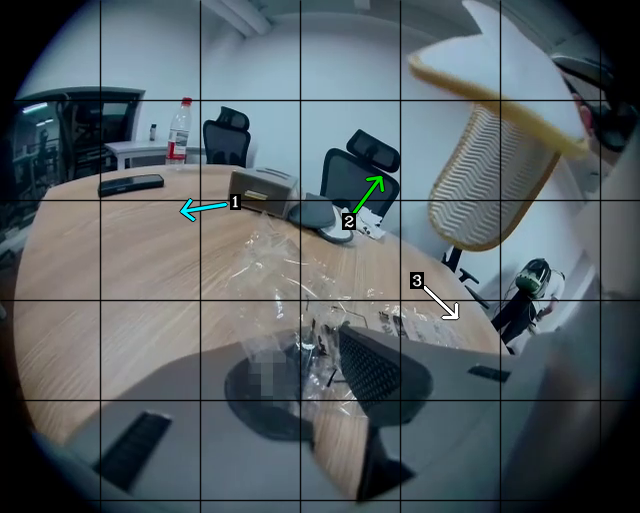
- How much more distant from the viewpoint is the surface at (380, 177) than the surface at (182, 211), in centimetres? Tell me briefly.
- by 69.0 centimetres
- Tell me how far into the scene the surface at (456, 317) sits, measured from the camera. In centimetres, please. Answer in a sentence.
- That's 24.5 centimetres.
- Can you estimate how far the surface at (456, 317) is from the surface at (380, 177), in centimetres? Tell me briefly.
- Just about 89.4 centimetres.
